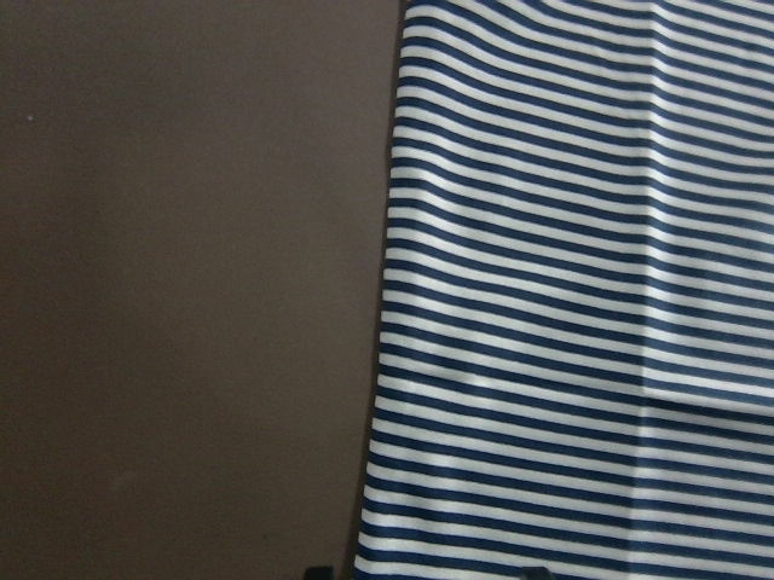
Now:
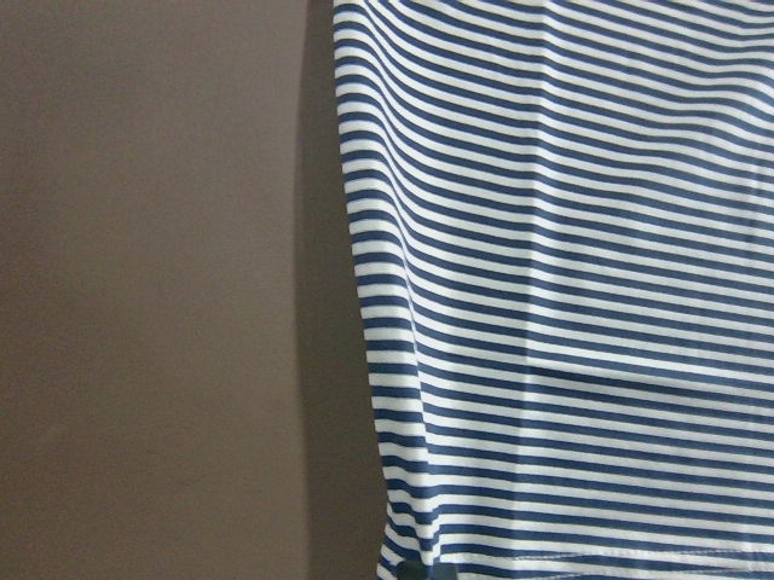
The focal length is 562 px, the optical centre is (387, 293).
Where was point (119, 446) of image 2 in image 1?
[191, 496]
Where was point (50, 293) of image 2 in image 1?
[117, 326]
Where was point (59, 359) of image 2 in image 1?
[128, 399]
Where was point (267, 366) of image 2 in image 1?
[352, 406]
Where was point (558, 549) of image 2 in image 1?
out of view
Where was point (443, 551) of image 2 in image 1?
out of view
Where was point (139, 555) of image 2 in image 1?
out of view
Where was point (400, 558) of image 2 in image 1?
out of view
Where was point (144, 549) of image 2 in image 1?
out of view
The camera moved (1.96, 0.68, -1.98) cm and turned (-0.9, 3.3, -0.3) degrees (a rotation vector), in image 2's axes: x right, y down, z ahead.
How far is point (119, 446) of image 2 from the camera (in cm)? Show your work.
In image 1: (191, 496)
Lens distortion: small
Without the rotation = (191, 496) rotated by (0.9, -3.3, 0.3) degrees = (154, 489)
Shift in y = 489 - 446 = 43 px
Pixels from centre = 489 - 293 = 196 px
Depth = (focal length × move down - pixels from centre × move ahead) / shift = (562 × 0.68 - 196 × (-1.98)) / 43 = (382.16 - (-388.08)) / 43 = 770.24 / 43 = 17.9 cm
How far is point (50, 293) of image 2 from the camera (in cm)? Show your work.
In image 1: (117, 326)
Lens distortion: small
Without the rotation = (117, 326) rotated by (0.9, -3.3, 0.3) degrees = (76, 316)
Shift in x = 76 - 50 = 26 px
Pixels from centre = 76 - 387 = -311 px
Depth = (focal length × move right - pixels from centre × move ahead) / shift = (562 × 1.96 - (-311) × (-1.98)) / 26 = (1101.52 - 615.78) / 26 = 485.74 / 26 = 18.7 cm
